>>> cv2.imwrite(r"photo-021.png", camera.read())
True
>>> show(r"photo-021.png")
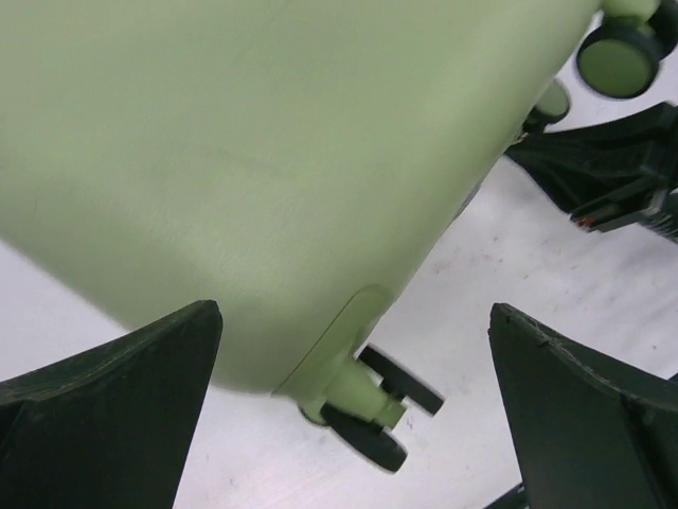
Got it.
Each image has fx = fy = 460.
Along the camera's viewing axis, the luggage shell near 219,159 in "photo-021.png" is 204 millimeters out.
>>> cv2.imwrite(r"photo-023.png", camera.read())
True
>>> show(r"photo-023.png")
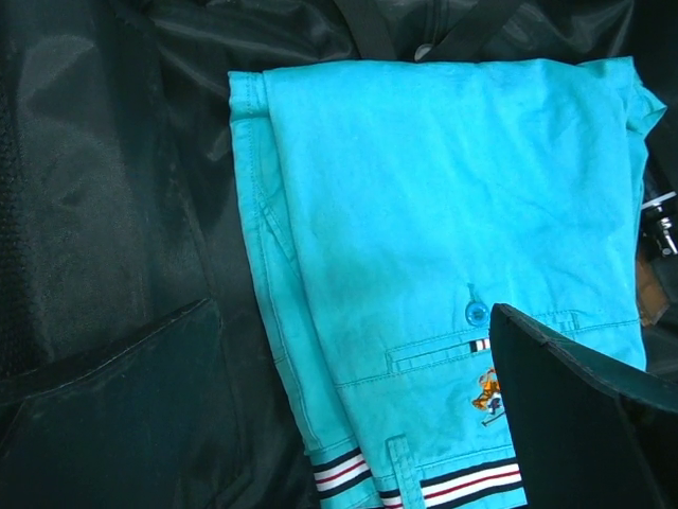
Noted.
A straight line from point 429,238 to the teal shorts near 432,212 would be 16 millimeters long.
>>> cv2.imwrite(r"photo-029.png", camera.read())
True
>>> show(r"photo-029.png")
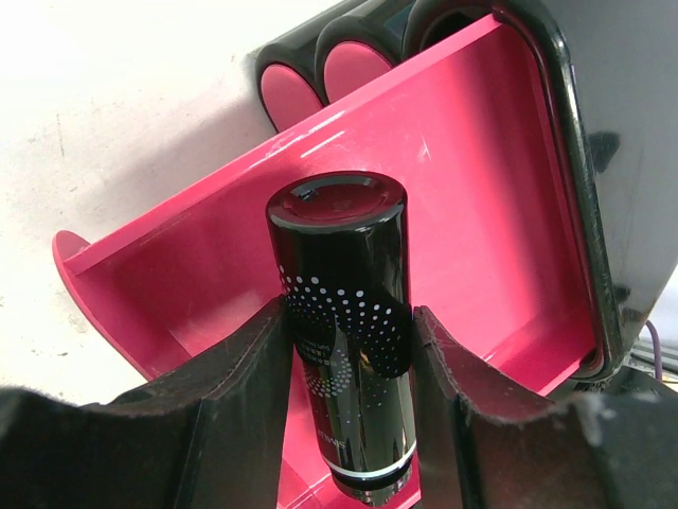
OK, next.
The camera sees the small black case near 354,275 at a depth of 117 millimeters.
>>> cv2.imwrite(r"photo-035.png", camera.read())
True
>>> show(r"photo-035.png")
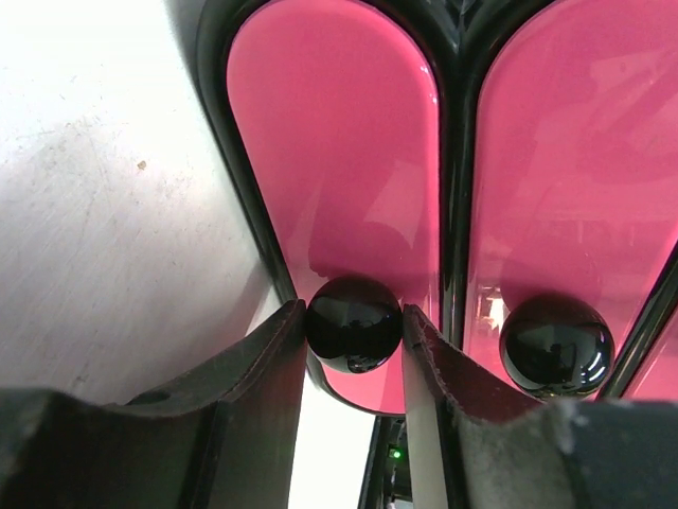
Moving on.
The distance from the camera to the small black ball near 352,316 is 135 millimeters.
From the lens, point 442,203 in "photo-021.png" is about 222 millimeters away.
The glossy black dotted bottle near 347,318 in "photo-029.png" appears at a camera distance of 123 millimeters.
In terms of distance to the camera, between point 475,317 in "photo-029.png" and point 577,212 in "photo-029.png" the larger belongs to point 475,317 in "photo-029.png".
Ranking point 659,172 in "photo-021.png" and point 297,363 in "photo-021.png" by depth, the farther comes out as point 659,172 in "photo-021.png".
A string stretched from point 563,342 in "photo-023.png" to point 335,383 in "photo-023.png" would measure 184 millimeters.
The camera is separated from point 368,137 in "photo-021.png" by 216 millimeters.
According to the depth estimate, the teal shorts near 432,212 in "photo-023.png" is 289 millimeters from the camera.
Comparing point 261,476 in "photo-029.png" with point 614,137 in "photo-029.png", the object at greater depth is point 614,137 in "photo-029.png".
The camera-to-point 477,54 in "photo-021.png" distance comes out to 229 millimeters.
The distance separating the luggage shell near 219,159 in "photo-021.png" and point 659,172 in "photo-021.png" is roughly 271 millimeters.
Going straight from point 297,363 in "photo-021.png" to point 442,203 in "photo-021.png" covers 102 millimeters.
